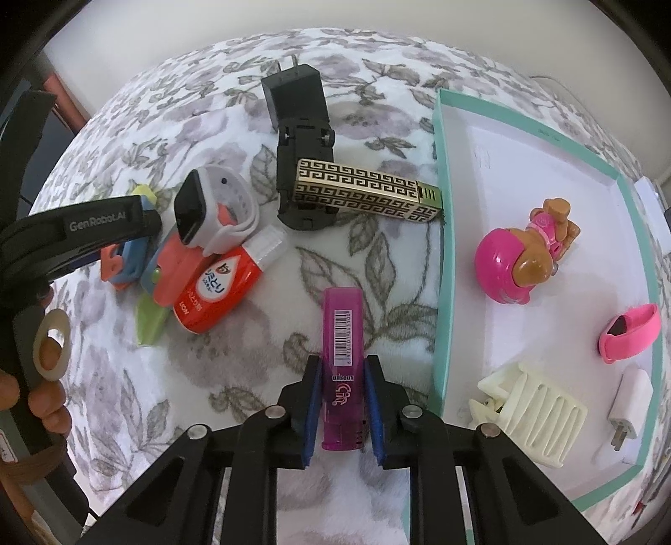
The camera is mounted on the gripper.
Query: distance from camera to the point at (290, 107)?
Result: It's roughly 146 mm from the lens.
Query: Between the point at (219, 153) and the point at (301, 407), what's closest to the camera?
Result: It's the point at (301, 407).
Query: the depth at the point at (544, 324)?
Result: It's about 121 mm away.
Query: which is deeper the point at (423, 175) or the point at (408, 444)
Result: The more distant is the point at (423, 175).
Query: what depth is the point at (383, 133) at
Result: Roughly 168 mm from the viewpoint.
